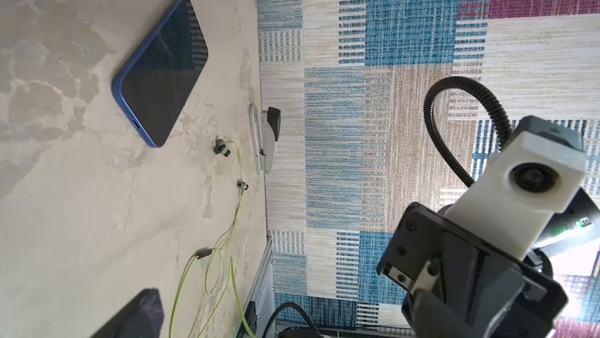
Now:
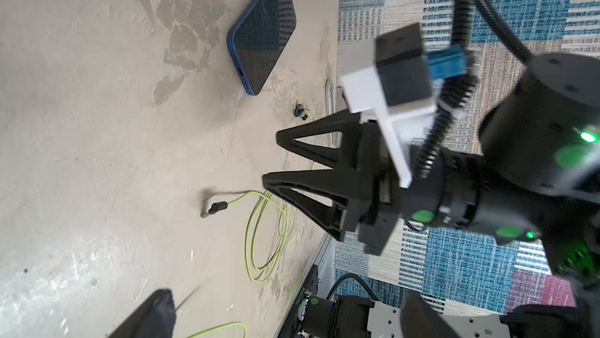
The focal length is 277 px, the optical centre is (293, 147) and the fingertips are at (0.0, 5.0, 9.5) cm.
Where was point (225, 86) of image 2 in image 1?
[114, 146]
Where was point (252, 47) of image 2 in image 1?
[151, 89]
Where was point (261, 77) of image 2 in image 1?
[168, 122]
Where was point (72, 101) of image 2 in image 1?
out of view
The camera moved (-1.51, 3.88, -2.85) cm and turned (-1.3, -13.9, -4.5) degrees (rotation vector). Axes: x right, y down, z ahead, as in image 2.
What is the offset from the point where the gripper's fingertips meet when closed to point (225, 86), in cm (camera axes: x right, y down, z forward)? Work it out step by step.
Match in image 1: (114, 146)
Lens distortion: small, but non-square pixels can throw off triangulation
Estimated depth ≈ 25.3 cm
Right of the camera ≈ -6.2 cm
Down from the camera ≈ -5.2 cm
From the fingertips = (right, down, depth) - fingertips = (-6.2, -5.2, 25.3) - (0.0, 5.0, 9.5) = (-6.2, -10.2, 15.8) cm
Between the fingers? no
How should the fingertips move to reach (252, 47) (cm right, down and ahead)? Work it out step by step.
Match in image 1: (151, 89)
Lens distortion: small, but non-square pixels can throw off triangulation
Estimated depth ≈ 27.7 cm
Right of the camera ≈ -4.1 cm
Down from the camera ≈ -9.4 cm
From the fingertips = (right, down, depth) - fingertips = (-4.1, -9.4, 27.7) - (0.0, 5.0, 9.5) = (-4.1, -14.4, 18.2) cm
Between the fingers? no
